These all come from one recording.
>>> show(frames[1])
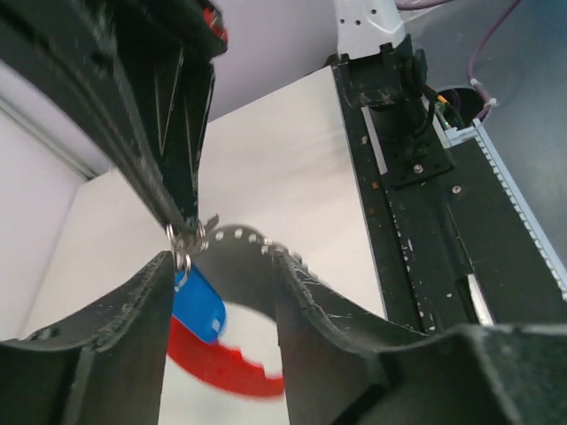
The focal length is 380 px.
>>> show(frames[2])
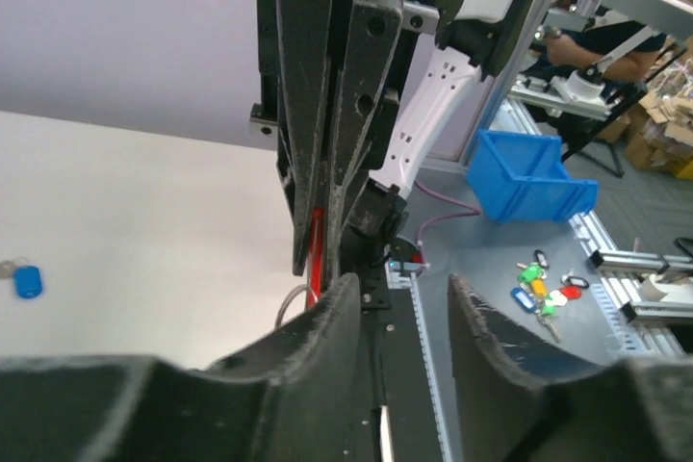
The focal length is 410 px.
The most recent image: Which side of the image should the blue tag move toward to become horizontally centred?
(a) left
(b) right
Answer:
b
